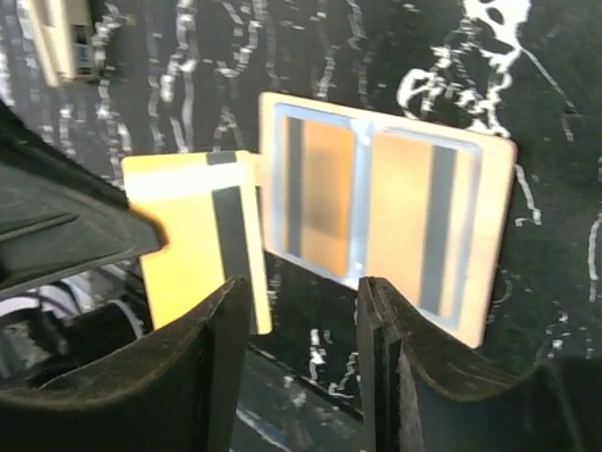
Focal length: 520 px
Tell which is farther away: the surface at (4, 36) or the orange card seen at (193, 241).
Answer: surface at (4, 36)
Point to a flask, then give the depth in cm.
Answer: Not found.
